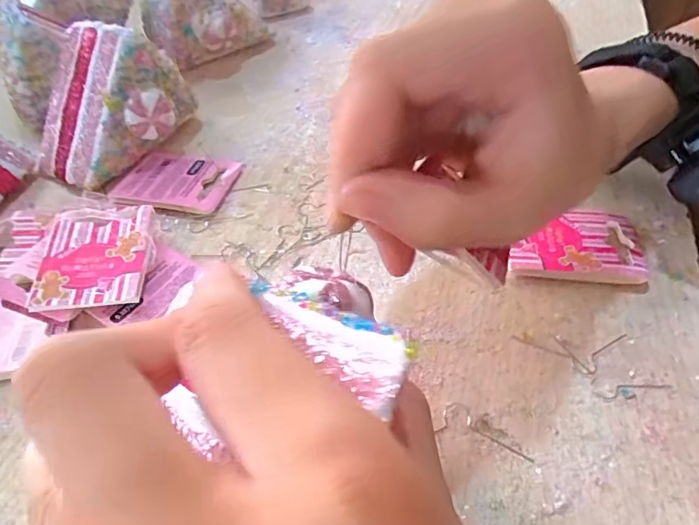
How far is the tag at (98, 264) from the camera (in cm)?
22.8
